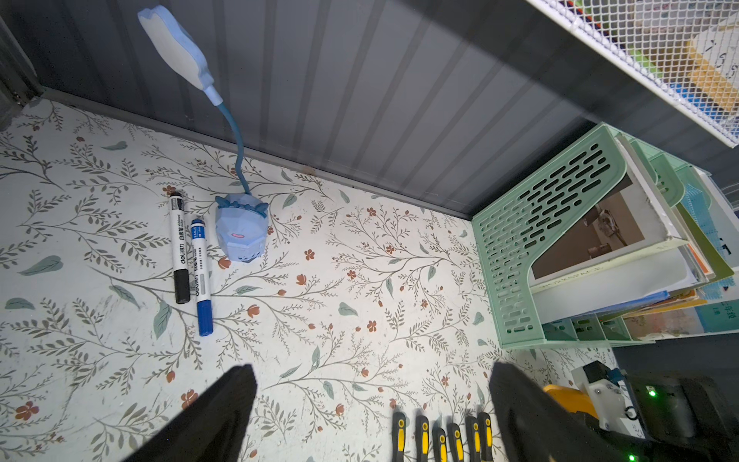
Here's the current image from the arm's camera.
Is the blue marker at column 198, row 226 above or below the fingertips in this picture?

above

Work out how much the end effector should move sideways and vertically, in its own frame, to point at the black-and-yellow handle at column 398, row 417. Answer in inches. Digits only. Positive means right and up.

[1.6, -10.8]

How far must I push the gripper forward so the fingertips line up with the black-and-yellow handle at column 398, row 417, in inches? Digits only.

5.5

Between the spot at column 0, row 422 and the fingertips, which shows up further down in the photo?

the spot at column 0, row 422

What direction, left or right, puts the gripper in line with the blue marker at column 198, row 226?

left

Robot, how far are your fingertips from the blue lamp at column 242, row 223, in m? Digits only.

0.251

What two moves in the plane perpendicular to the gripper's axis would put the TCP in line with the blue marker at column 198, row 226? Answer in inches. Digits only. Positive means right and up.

[-8.8, -2.4]

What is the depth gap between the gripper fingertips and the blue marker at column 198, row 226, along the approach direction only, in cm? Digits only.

24.5

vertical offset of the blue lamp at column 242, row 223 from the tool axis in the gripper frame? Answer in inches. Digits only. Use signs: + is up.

-1.5

